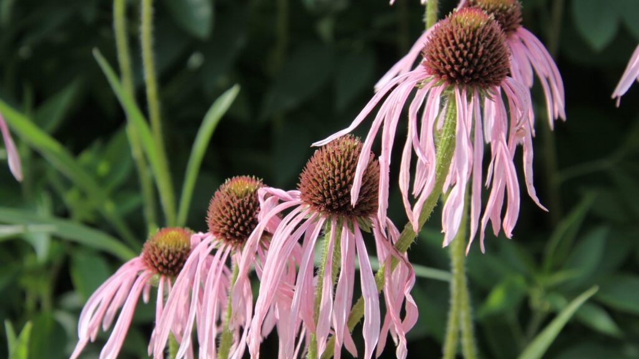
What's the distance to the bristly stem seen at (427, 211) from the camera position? 376 millimetres.
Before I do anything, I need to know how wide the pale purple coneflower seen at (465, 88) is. 69 millimetres.
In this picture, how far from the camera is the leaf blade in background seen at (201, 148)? 559 millimetres.
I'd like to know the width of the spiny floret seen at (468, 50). 28 millimetres.
